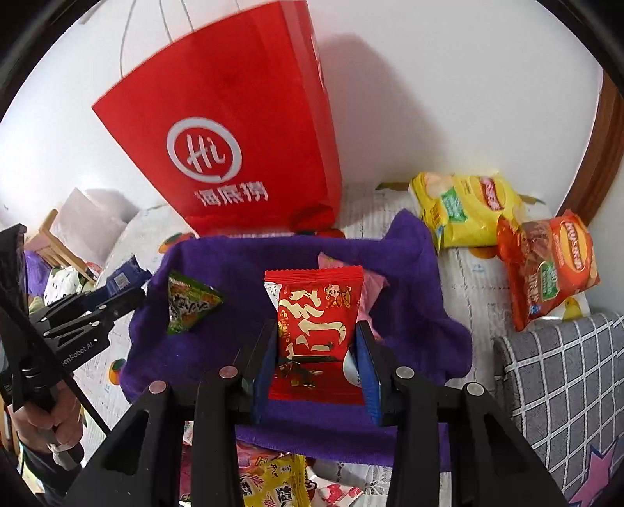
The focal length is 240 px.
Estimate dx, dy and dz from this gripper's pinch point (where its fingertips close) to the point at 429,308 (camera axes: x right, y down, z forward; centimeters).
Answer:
(9.9, 0.1, 6.6)

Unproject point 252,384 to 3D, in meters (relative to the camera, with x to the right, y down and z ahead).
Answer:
(-0.021, 0.038, 0.069)

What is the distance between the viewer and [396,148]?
301 mm

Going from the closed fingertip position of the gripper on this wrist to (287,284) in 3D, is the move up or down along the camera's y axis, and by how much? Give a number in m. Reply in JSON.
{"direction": "up", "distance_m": 0.027}

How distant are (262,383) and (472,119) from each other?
1.218 feet

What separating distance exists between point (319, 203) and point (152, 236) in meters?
0.353

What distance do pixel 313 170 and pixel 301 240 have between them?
8.0cm

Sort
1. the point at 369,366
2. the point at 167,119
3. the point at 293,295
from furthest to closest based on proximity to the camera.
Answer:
the point at 167,119 > the point at 293,295 > the point at 369,366

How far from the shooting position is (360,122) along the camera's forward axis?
277 millimetres

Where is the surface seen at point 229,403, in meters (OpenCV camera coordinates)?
(-0.027, 0.042, 0.062)

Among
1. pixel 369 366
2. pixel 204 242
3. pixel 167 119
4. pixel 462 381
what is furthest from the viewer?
pixel 204 242

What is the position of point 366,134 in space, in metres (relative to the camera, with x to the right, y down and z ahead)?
(0.068, -0.182, 0.292)

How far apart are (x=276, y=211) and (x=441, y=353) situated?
0.747 feet

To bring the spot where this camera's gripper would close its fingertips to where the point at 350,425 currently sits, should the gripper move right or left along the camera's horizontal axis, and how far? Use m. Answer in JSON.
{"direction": "right", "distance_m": 0.028}

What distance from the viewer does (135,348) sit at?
8.50 inches

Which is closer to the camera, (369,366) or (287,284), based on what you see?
(369,366)

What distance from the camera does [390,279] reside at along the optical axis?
0.801 ft

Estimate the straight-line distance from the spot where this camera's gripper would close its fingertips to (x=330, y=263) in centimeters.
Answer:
12.6

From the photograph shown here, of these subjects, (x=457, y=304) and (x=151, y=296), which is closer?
(x=457, y=304)

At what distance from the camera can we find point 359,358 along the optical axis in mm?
99

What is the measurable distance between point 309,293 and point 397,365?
56mm

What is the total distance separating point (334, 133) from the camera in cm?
29.6

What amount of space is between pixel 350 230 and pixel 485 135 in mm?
253

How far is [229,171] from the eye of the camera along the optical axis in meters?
0.221

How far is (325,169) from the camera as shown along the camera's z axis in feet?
0.737

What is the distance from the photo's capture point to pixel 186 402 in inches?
2.42

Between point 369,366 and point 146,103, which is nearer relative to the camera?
point 369,366
